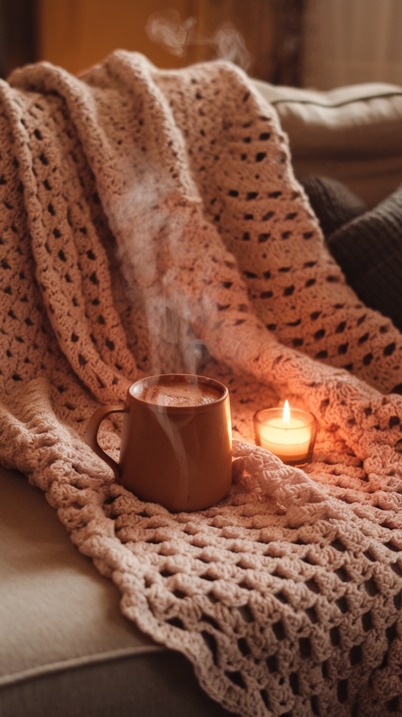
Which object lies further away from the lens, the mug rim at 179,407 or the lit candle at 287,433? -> The lit candle.
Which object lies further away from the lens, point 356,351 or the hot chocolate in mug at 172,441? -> Point 356,351.
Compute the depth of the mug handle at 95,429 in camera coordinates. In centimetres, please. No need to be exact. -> 81 centimetres.
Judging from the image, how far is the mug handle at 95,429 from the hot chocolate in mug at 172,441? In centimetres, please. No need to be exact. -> 8 centimetres.
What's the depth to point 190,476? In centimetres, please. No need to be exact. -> 79 centimetres.
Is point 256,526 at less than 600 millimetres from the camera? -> No.
